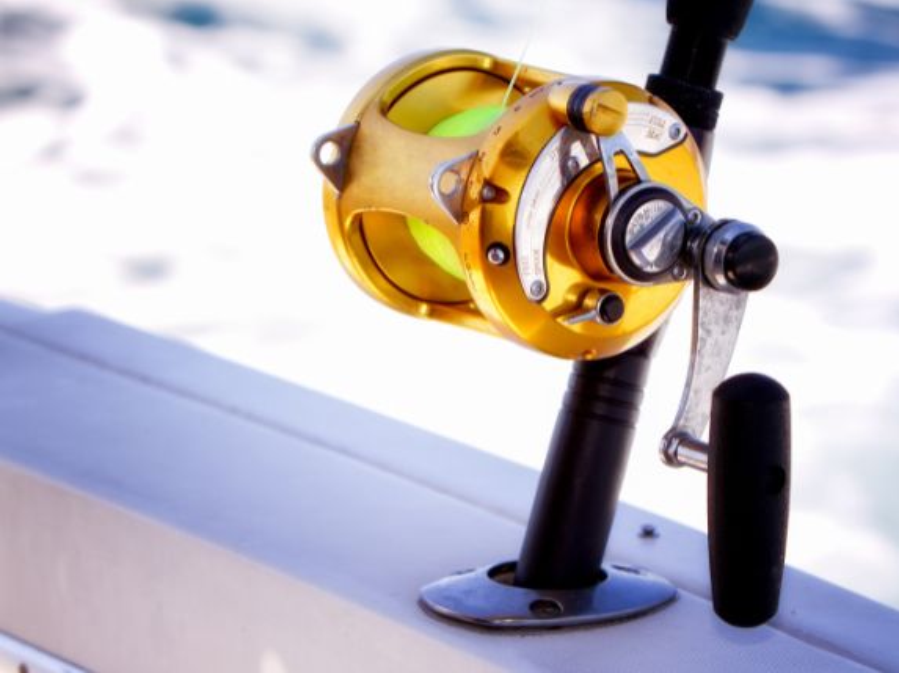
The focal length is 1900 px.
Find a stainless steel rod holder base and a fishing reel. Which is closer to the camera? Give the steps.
Stainless steel rod holder base: pixel (545, 603), depth ~ 73.9 cm
Fishing reel: pixel (543, 234), depth ~ 67.2 cm
Compare the depths: 67.2 < 73.9
Closer to the camera: fishing reel
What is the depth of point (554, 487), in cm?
74.4
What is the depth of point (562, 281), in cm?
68.9
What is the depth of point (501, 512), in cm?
86.0
